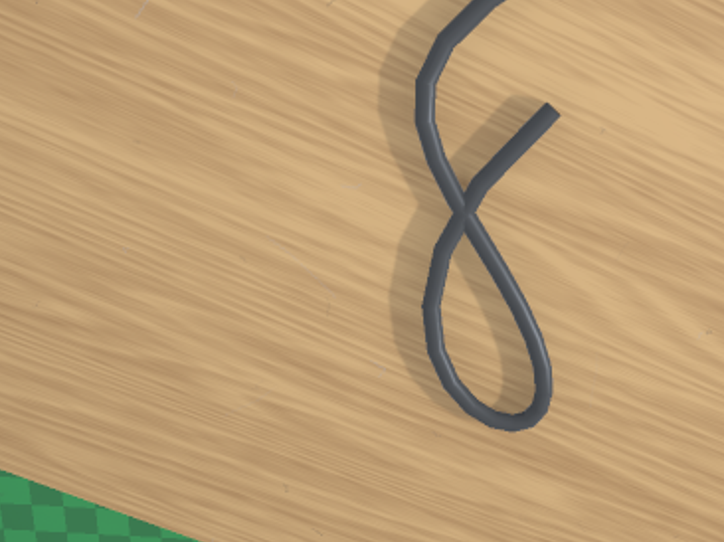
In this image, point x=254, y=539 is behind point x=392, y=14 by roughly 7 centimetres.
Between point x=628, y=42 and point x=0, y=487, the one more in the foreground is point x=628, y=42.
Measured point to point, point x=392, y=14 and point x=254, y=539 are 20 centimetres apart.
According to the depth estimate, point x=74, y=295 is 30 centimetres from the camera.
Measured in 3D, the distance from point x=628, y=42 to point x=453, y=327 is 11 centimetres.
